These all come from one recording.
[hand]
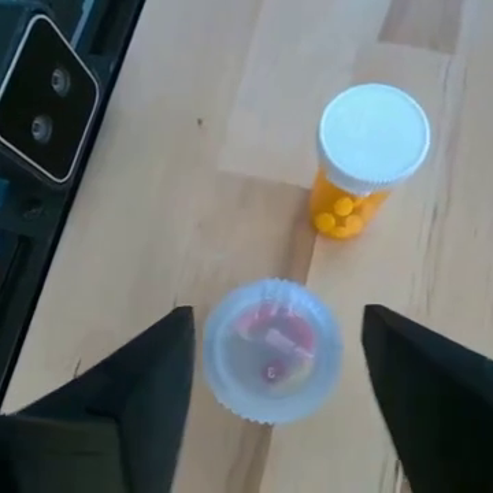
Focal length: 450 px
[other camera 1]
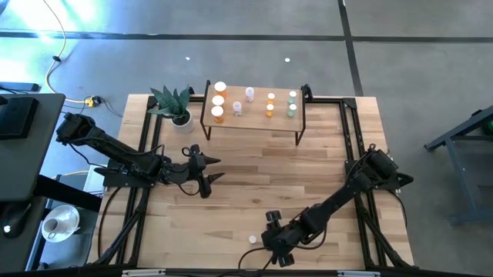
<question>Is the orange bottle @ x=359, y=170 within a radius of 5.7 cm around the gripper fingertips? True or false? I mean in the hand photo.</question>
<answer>true</answer>
